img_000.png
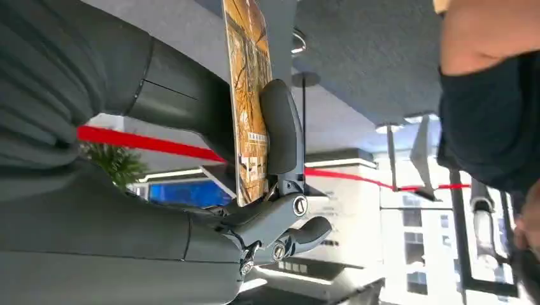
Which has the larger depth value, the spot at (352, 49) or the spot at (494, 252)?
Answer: The spot at (352, 49)
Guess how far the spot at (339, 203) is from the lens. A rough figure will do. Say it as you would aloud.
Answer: Sixteen feet
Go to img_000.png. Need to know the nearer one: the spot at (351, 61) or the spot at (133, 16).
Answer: The spot at (133, 16)
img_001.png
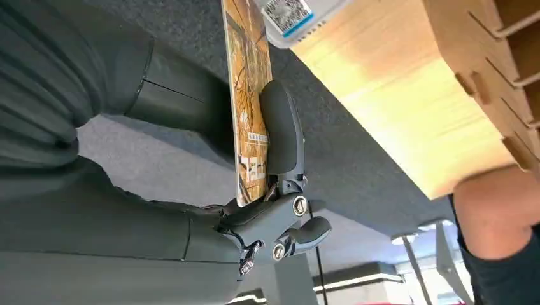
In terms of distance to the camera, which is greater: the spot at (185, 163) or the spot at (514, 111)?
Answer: The spot at (185, 163)
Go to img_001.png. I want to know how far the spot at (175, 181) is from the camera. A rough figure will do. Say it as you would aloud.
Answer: Six feet
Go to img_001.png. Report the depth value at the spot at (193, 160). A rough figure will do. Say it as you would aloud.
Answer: Five feet
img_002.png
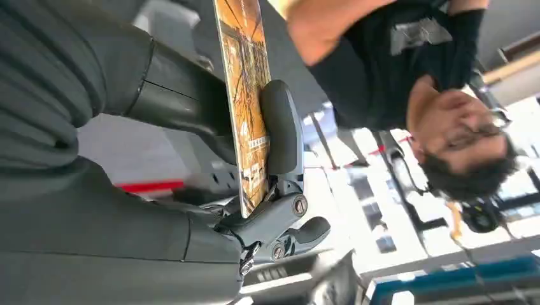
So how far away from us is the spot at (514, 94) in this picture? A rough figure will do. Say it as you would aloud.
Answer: Seven feet
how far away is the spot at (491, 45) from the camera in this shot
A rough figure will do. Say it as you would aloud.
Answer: Seven feet
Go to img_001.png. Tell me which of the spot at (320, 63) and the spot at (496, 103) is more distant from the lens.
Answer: The spot at (320, 63)
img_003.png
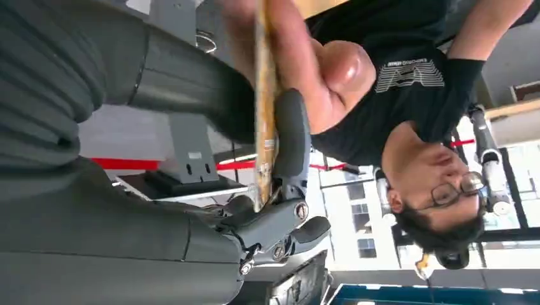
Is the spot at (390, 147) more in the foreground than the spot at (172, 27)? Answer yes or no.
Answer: Yes
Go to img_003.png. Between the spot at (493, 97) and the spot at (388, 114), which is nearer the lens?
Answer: The spot at (388, 114)
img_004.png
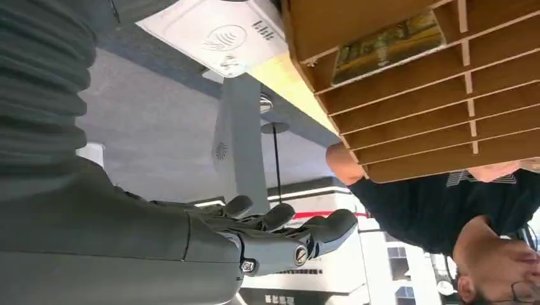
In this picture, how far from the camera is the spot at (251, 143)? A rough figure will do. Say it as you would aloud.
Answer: Five feet
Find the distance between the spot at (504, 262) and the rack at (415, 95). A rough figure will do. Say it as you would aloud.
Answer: Two feet
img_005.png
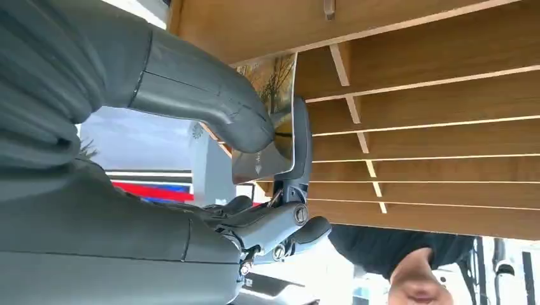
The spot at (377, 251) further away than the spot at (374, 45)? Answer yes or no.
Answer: Yes
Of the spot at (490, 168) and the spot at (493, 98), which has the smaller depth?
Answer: The spot at (493, 98)
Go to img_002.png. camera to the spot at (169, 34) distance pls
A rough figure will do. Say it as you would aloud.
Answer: Four feet
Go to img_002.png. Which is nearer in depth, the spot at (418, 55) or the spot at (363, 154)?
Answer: The spot at (418, 55)
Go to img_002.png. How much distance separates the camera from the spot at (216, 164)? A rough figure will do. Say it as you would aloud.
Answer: Four feet
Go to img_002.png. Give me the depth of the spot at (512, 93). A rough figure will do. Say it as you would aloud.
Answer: Seven feet
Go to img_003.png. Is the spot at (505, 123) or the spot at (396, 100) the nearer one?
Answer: The spot at (396, 100)
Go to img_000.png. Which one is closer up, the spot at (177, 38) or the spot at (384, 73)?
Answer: The spot at (177, 38)
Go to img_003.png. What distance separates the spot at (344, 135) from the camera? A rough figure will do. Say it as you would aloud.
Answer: Two feet
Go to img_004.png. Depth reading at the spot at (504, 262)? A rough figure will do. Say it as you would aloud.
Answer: Two feet
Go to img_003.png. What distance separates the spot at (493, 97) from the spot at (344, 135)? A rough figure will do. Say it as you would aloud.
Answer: Six feet
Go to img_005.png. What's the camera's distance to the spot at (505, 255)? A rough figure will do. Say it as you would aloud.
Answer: Five feet
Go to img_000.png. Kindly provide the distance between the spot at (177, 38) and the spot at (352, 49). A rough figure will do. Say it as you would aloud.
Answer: Four feet
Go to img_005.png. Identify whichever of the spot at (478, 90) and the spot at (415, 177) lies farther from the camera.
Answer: The spot at (415, 177)
